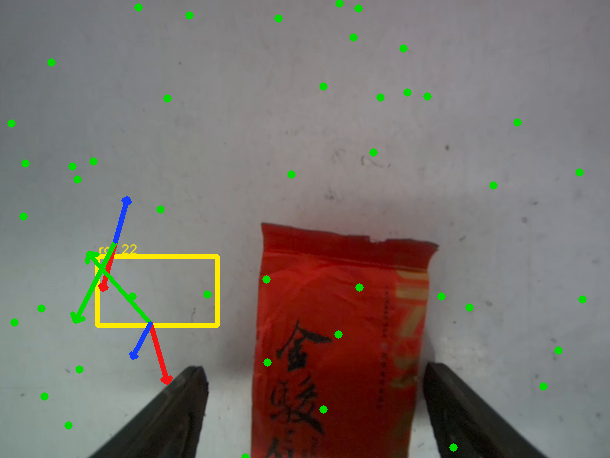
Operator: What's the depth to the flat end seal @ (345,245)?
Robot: 0.082 m
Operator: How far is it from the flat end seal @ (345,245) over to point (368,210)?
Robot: 0.014 m
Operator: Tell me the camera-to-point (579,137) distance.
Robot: 0.076 m
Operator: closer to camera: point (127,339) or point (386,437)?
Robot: point (386,437)
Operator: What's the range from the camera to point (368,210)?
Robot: 0.086 m
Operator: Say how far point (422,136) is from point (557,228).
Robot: 0.050 m
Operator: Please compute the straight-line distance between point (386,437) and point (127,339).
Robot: 0.100 m
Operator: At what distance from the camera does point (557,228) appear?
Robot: 0.080 m
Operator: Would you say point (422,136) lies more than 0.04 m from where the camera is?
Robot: yep
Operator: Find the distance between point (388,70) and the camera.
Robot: 0.080 m
